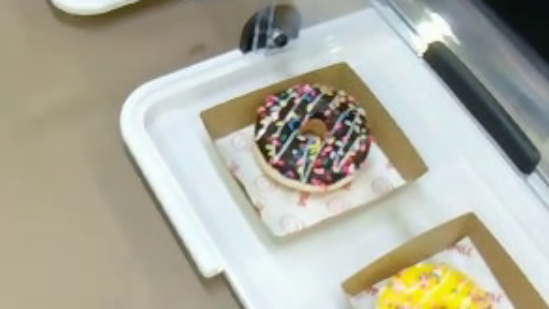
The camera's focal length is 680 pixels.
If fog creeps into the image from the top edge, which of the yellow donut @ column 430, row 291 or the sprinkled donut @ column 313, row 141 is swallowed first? the sprinkled donut
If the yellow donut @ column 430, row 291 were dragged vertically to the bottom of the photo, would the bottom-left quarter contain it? no
